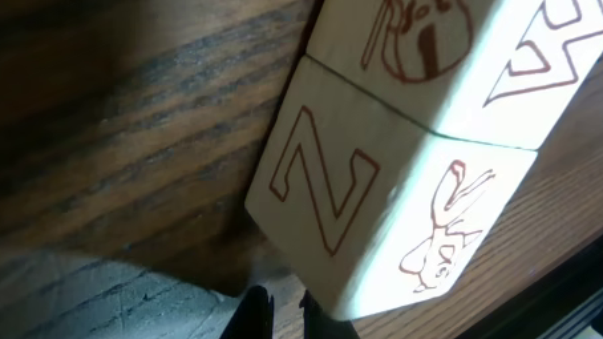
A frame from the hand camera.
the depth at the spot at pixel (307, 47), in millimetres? 68 mm.
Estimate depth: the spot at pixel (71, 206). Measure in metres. 0.062 m.
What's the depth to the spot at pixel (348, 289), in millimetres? 60 mm.
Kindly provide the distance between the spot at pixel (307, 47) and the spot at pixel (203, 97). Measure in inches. 0.7 in.
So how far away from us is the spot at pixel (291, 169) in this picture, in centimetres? 6.9 cm.
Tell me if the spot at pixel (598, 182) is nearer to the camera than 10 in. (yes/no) Yes.
